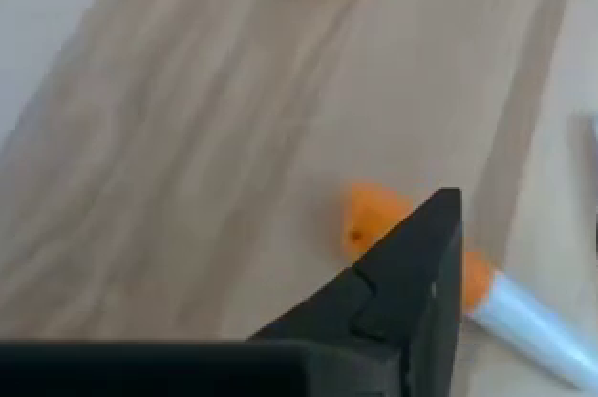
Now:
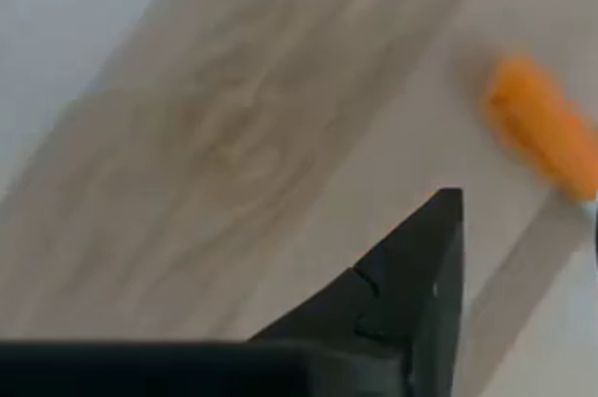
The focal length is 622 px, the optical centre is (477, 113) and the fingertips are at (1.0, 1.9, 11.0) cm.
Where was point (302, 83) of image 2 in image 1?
[142, 278]
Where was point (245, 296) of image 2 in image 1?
out of view
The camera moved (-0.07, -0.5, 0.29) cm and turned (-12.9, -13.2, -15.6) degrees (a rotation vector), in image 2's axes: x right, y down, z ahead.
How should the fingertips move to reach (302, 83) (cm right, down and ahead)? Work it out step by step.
Match in image 1: (142, 278)
Lens distortion: small
With the camera's turn undone = (142, 278) rotated by (12.9, 13.2, 15.6) degrees = (302, 60)
Parallax in y = 60 - 83 = -23 px
Pixels from centre = 60 - 113 = -53 px
Depth = (focal length * move down - pixels from centre * move ahead) / parallax = (622 * (-0.5) - (-53) * 0.29) / (-23) = (-311 - (-15.37)) / (-23) = -295.63 / (-23) = 12.9 cm
Right of the camera = (x - centre x) * depth / focal length = (302 - 477) * 12.9 / 622 = -3.6 cm
Down from the camera = (y - centre y) * depth / focal length = (83 - 113) * 12.9 / 622 = -0.6 cm
From the fingertips = (right, down, depth) - fingertips = (-3.6, -0.6, 12.9) - (1.0, 1.9, 11.0) = (-4.6, -2.5, 1.9) cm
Between the fingers? no
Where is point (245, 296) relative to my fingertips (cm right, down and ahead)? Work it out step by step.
Match in image 1: out of view, so can't triangulate
Estimated depth ~ 12.5 cm
Right of the camera = (x - centre x) * depth / focal length = (245 - 477) * 12.5 / 622 = -4.7 cm
Down from the camera = (y - centre y) * depth / focal length = (296 - 113) * 12.5 / 622 = 3.7 cm
From the fingertips = (right, down, depth) - fingertips = (-4.7, 3.7, 12.5) - (1.0, 1.9, 11.0) = (-5.7, 1.8, 1.5) cm
Between the fingers? no
